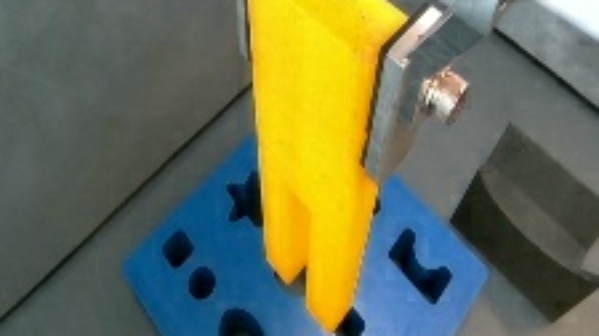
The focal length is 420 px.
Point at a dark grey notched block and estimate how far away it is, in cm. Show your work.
Pixel: (539, 222)
Endpoints: (495, 266), (579, 181)
Span in the image = sqrt((579 - 495)**2 + (266 - 181)**2) = 120 px
Physical span ~ 11.4 cm
Depth = focal length * physical span / span in the image = 420 * 11.4 / 120 = 39.9 cm
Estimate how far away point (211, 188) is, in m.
0.385
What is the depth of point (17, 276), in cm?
37.5
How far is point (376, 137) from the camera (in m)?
0.122
